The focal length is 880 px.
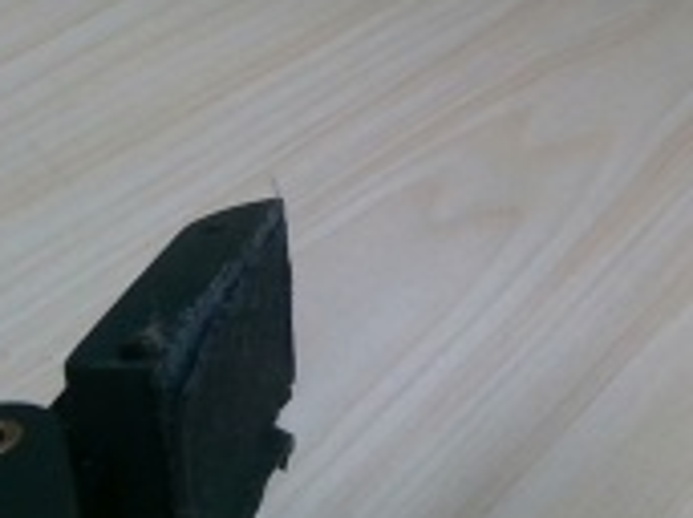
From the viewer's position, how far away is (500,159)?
9.53 inches

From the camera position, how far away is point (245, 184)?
23.7cm

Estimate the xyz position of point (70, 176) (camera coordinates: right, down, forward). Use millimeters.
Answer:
(-69, -22, 238)

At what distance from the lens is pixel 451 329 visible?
8.35 inches

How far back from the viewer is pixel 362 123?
249 millimetres

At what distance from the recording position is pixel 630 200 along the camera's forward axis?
23.4 cm

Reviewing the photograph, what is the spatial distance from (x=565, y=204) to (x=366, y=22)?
8.9cm

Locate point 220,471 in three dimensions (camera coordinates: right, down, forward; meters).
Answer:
(-0.011, 0.019, 0.081)

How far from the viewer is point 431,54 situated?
26.5 cm

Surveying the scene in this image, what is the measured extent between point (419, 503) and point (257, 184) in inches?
3.71

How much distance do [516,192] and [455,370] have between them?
0.06m

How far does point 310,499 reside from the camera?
19.0 centimetres

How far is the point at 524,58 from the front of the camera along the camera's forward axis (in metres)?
0.27

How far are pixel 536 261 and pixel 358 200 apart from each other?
49mm

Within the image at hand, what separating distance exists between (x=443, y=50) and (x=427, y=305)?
0.298 ft

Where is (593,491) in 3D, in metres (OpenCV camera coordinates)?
(0.054, 0.051, 0.189)

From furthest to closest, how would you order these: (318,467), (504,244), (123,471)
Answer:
(504,244) → (318,467) → (123,471)

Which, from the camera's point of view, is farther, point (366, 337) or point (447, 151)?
point (447, 151)

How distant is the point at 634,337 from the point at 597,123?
0.236 ft

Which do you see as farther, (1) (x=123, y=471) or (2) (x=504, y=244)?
(2) (x=504, y=244)

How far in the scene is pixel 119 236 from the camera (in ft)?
0.75

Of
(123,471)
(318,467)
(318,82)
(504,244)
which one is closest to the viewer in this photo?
(123,471)

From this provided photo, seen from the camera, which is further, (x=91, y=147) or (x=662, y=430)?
(x=91, y=147)
